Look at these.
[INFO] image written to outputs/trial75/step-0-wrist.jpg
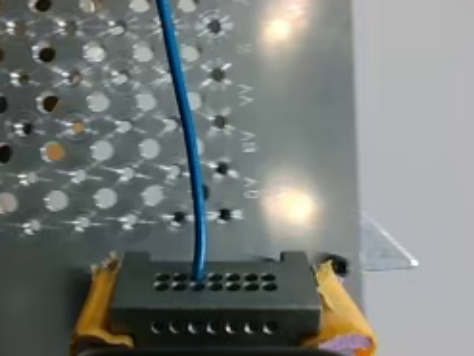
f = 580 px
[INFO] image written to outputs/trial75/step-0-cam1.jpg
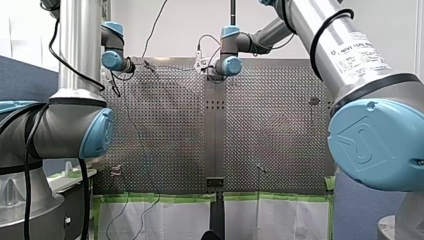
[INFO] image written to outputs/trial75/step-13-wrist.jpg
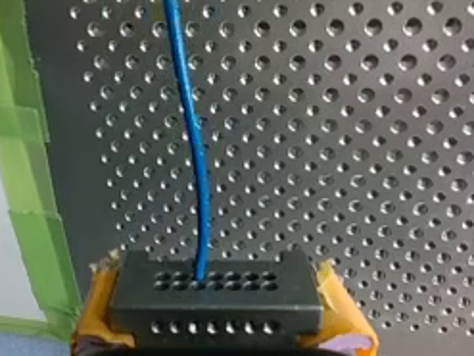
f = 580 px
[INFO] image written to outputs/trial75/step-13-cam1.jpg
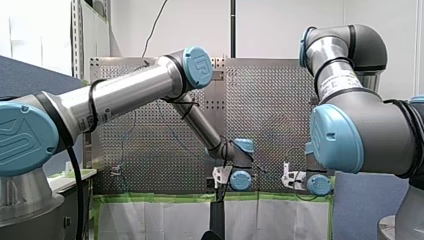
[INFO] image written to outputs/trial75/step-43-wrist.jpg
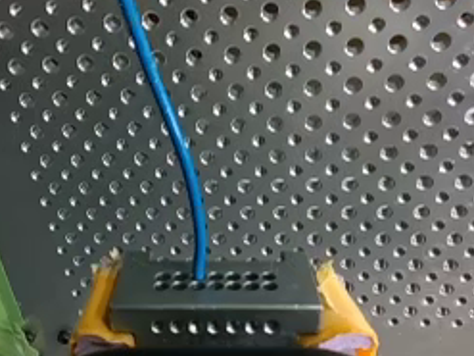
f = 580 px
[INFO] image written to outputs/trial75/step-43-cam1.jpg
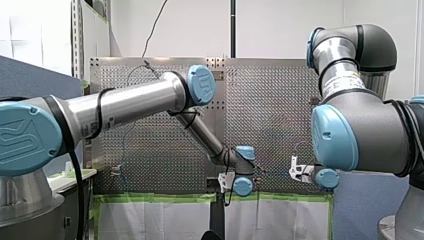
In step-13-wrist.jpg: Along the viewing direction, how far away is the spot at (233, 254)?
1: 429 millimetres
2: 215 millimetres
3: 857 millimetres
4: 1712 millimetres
1

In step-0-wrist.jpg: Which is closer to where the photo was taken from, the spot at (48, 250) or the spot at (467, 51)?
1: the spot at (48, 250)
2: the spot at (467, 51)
1

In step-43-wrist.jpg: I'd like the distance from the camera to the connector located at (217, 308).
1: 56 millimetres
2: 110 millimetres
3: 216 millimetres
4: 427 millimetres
2

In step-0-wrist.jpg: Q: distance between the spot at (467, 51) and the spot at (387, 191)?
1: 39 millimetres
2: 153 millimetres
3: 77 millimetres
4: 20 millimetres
3

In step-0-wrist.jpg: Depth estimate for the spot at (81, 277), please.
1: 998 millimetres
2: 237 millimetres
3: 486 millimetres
2

